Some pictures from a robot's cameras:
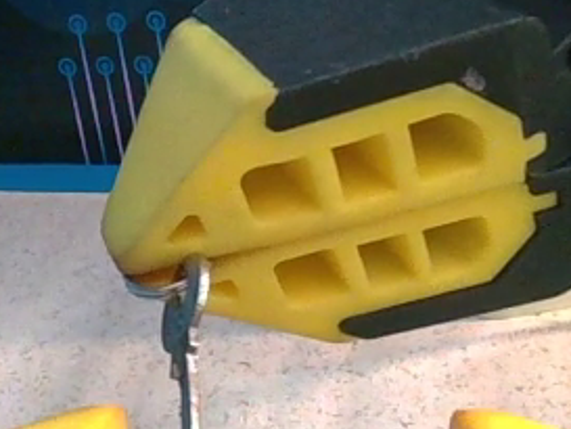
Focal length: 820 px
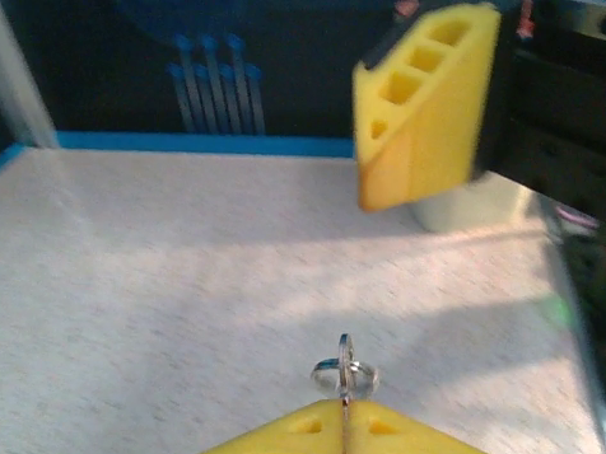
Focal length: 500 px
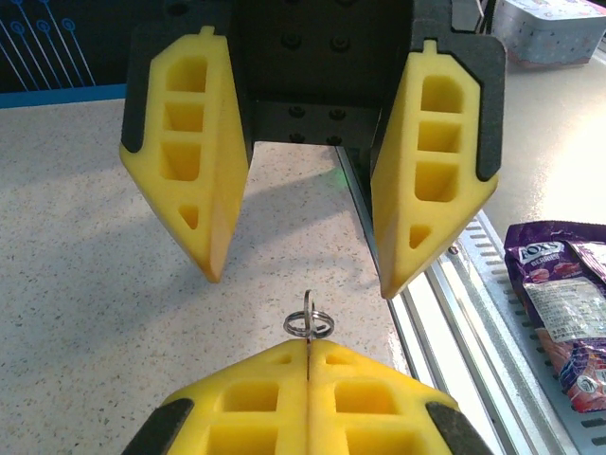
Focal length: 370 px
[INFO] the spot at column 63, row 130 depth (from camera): 520 millimetres
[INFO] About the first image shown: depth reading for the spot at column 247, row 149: 108 millimetres
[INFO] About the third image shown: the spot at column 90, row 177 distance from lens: 448 millimetres
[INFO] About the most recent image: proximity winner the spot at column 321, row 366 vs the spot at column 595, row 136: The spot at column 321, row 366
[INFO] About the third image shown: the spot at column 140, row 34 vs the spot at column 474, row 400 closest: The spot at column 140, row 34
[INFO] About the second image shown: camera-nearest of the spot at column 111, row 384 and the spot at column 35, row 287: The spot at column 111, row 384
